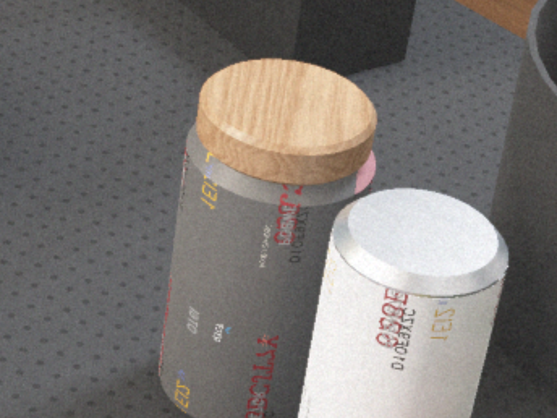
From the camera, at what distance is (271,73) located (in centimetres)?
65.9

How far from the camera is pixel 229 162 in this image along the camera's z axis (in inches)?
24.84

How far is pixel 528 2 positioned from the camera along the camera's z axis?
2734 millimetres

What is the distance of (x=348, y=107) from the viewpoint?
647 millimetres

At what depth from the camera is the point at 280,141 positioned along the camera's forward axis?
623 mm

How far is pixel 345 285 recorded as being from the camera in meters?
0.564

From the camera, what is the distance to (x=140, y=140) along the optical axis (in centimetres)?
84.5

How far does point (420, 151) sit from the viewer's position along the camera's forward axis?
86.9cm
